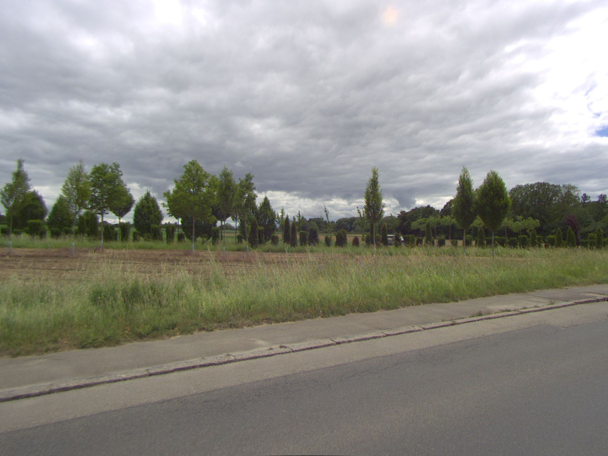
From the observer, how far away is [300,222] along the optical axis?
136 feet

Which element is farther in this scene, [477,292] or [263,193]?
[263,193]

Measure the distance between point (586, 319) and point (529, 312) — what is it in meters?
0.95

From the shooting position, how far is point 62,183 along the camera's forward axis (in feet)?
66.1

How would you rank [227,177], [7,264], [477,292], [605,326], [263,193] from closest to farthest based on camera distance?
[605,326] → [477,292] → [7,264] → [227,177] → [263,193]

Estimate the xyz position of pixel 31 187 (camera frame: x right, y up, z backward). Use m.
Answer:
(-15.04, 2.16, -20.93)

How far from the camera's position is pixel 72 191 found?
20.0 meters

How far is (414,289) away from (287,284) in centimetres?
300

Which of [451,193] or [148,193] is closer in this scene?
[451,193]

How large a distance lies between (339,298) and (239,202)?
49.9 feet

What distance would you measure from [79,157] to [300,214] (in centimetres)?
2465

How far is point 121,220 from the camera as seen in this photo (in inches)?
1383

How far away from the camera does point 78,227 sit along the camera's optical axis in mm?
37339

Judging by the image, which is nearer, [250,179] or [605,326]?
[605,326]

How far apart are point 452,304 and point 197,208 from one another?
17.4 m

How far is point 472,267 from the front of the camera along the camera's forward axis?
1075 cm

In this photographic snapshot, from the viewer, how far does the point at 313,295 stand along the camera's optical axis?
7212 mm

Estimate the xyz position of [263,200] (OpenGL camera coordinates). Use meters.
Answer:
(-4.42, 2.91, -41.36)

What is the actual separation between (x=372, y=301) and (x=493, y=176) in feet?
60.8

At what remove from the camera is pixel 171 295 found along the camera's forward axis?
6511mm

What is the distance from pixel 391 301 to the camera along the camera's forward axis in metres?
7.77

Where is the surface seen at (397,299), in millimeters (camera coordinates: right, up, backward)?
(2004, -1463, -7957)

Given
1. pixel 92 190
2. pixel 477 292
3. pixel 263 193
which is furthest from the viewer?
pixel 263 193
